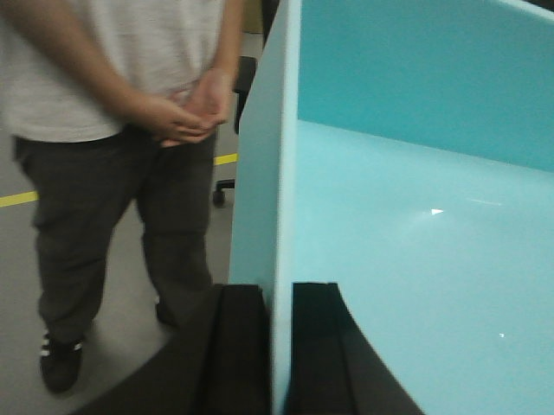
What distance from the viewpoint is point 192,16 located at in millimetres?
656

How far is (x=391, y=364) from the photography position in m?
0.211

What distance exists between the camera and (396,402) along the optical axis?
70 millimetres

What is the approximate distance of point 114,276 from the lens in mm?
1442

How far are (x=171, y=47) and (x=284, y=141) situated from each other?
597 mm

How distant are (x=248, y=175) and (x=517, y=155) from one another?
18.5 centimetres

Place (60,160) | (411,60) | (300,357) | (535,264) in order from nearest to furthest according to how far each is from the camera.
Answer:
(300,357)
(411,60)
(535,264)
(60,160)

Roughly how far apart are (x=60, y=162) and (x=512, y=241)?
2.086 ft

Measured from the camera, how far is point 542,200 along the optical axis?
0.900 ft

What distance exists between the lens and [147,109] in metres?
0.654

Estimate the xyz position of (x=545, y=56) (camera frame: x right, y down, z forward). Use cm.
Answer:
(13.6, -6.4, 20.9)

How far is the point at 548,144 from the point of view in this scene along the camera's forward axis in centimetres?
25.8

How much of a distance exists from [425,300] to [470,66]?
12.1 cm

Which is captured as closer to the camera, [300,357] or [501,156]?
[300,357]

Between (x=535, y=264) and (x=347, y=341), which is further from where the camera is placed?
(x=535, y=264)

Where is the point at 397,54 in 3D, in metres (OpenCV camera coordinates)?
(0.060, -0.062, 0.197)

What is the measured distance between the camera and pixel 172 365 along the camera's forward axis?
7.9cm

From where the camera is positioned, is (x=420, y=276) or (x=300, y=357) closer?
(x=300, y=357)

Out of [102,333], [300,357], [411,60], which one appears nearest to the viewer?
[300,357]

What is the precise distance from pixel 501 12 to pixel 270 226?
160 mm

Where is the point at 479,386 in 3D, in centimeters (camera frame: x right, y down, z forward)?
(10.8, 10.0, 21.8)

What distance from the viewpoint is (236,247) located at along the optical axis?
199mm

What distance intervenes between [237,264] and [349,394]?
0.393 feet
